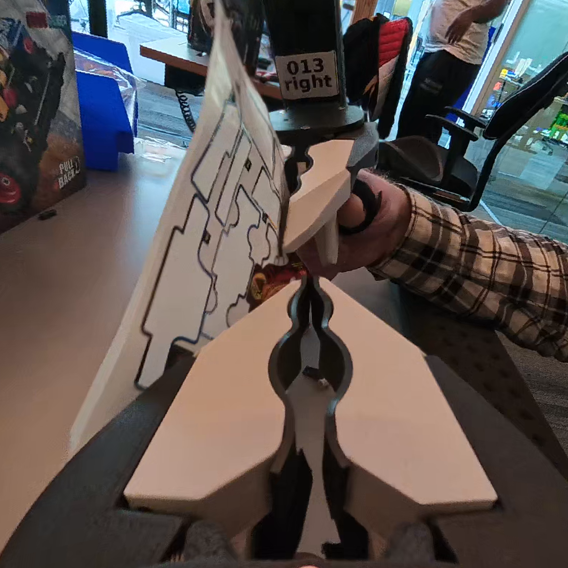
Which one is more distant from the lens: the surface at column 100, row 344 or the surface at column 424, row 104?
the surface at column 424, row 104
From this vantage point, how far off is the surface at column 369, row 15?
3.44 m
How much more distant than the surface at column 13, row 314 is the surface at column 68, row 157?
0.13 m
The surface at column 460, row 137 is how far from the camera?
1.71 m
